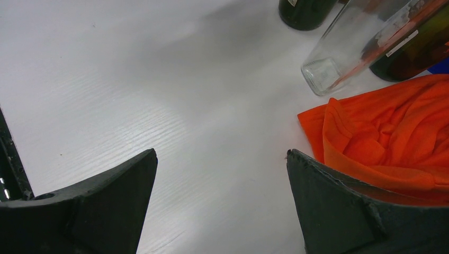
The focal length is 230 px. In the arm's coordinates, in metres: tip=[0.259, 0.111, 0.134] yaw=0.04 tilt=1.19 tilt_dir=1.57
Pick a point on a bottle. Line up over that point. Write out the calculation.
Bottle: pixel (303, 13)
Where the gripper would land: (213, 173)
Gap right in the image ≈ 0.115 m
Gap up in the image ≈ 0.206 m
Image right, in the arm's axes = (cos(yaw), sin(yaw)) = (cos(0.04), sin(0.04)) = (0.999, 0.040)
Image up, in the arm's axes = (-sin(yaw), cos(yaw)) = (-0.040, 0.999)
Move = gap right × image right + gap up × image up = 0.115 × (0.999, 0.040) + 0.206 × (-0.040, 0.999) = (0.107, 0.210) m
Goal = tip + move = (0.259, 0.111) + (0.107, 0.210) = (0.366, 0.321) m
Length of the move = √(0.107² + 0.210²) = 0.236 m
Lined up before the move (within 0.02 m)? 0.236 ≥ 0.02, so no
